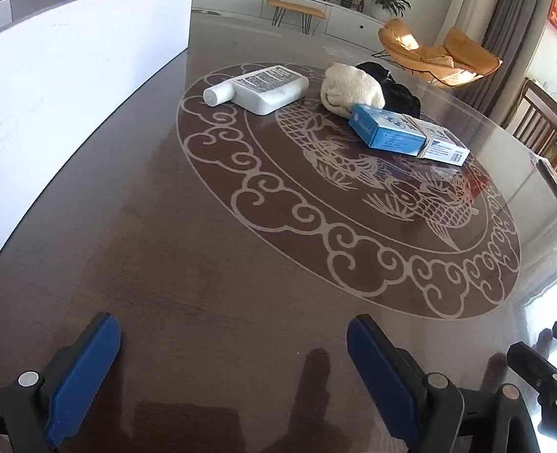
> For this image, determine the depth of pixel 352,355. Give it in meters. Leave out the unit.
0.11
> How far back from the lens is pixel 327,357 (meters)? Leave out the unit.
0.13
> Where along the depth axis is pixel 331,382, counting from the camera (meters)? Leave out the unit.
0.12
> What is the distance between the camera and pixel 244,365 (meters)? Leave out the unit.
0.12
